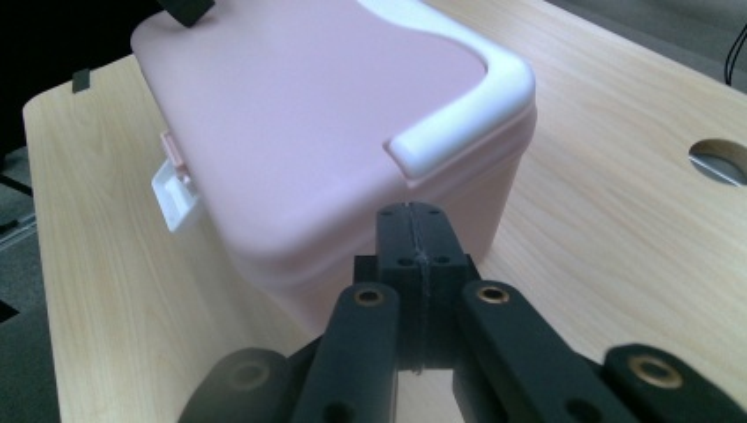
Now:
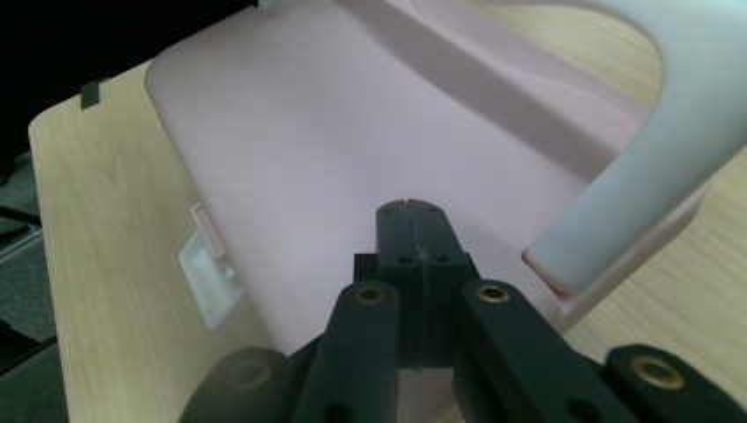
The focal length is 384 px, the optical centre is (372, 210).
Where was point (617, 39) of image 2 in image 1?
[548, 35]
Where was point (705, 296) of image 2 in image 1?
[595, 238]
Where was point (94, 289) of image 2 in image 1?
[78, 241]
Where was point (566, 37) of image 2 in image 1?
[505, 33]
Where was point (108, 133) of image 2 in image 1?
[96, 113]
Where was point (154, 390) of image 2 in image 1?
[127, 320]
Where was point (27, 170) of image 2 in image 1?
[17, 167]
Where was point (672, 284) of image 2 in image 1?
[570, 229]
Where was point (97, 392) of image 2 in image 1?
[77, 322]
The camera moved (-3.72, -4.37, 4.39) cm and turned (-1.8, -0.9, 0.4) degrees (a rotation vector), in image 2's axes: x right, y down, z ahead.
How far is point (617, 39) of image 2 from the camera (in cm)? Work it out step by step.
Match in image 1: (548, 35)
Lens distortion: small
Corrected for the turn = (548, 35) rotated by (1.8, 0.9, -0.4) degrees = (557, 18)
Shift in x = 557 − 617 = -60 px
Pixels from centre = 557 − 372 = 185 px
Depth = (focal length × move right − pixels from centre × move ahead) ÷ shift = (384 × (-3.72) − 185 × 4.39) ÷ (-60) = (-1428.48 − 812.15) ÷ (-60) = -2240.63 ÷ (-60) = 37.3 cm
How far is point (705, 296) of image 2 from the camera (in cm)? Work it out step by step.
Match in image 1: (595, 238)
Lens distortion: small
Corrected for the turn = (595, 238) rotated by (1.8, 0.9, -0.4) degrees = (603, 225)
Shift in x = 603 − 705 = -102 px
Pixels from centre = 603 − 372 = 231 px
Depth = (focal length × move right − pixels from centre × move ahead) ÷ shift = (384 × (-3.72) − 231 × 4.39) ÷ (-102) = (-1428.48 − 1014.09) ÷ (-102) = -2442.57 ÷ (-102) = 23.9 cm
